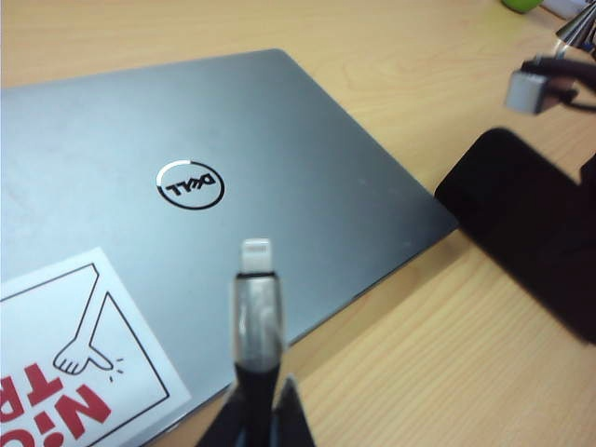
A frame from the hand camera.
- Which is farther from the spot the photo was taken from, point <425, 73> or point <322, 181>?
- Point <425, 73>.
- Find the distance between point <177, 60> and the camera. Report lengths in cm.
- About 36.9 cm.
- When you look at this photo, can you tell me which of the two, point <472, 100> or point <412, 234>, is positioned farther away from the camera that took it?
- Point <472, 100>.
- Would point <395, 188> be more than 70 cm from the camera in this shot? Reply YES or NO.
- NO.
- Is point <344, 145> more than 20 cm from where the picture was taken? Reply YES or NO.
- YES.
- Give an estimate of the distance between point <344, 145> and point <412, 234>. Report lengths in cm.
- About 8.9 cm.
